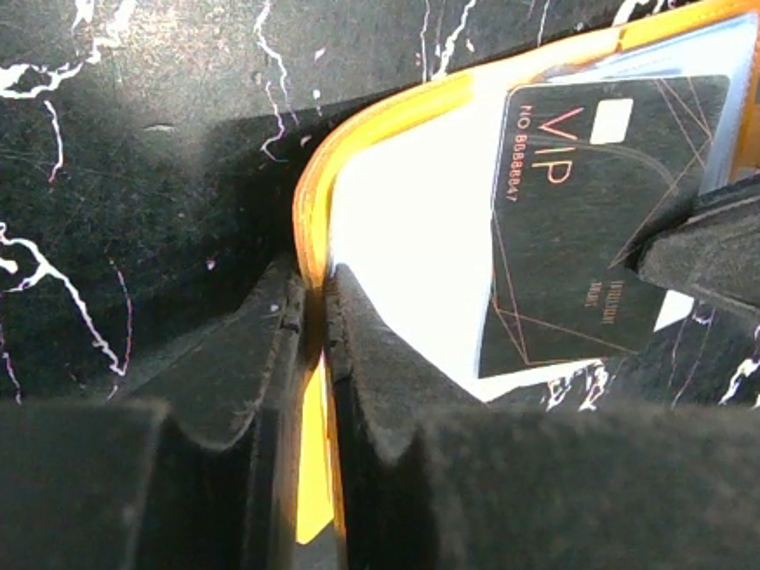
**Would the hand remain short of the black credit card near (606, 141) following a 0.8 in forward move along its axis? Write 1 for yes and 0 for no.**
1

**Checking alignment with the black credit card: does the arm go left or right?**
right

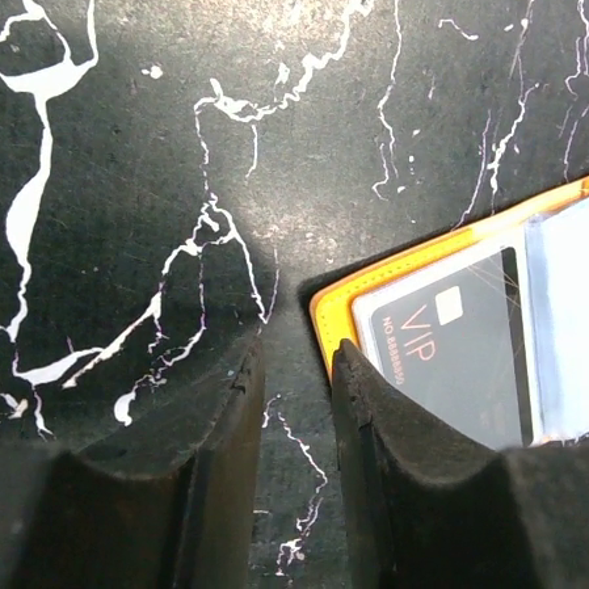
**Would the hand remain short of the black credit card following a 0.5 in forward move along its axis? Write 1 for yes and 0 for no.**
1

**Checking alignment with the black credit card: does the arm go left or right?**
right

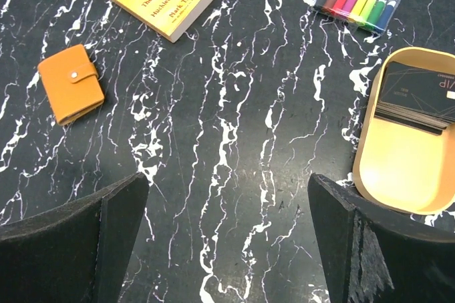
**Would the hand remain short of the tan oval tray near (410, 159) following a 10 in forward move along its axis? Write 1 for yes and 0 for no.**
0

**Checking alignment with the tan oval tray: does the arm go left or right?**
right

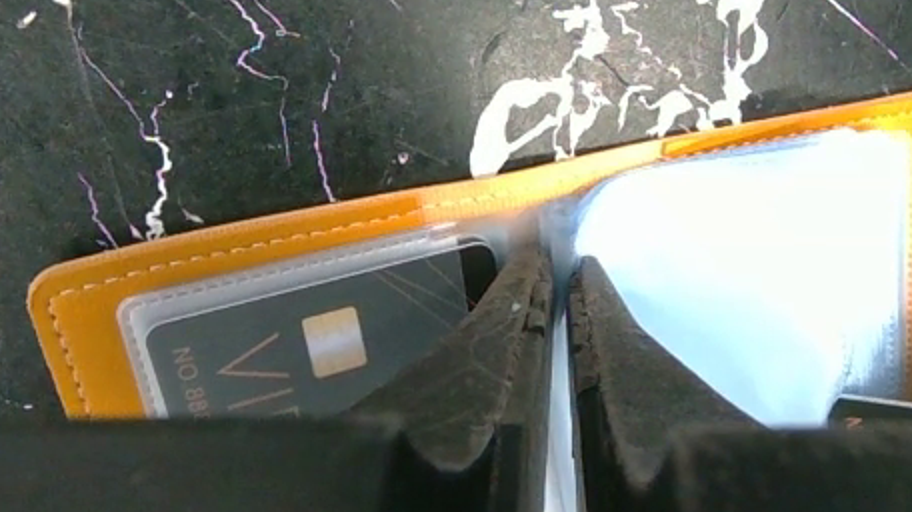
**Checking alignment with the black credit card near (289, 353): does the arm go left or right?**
left

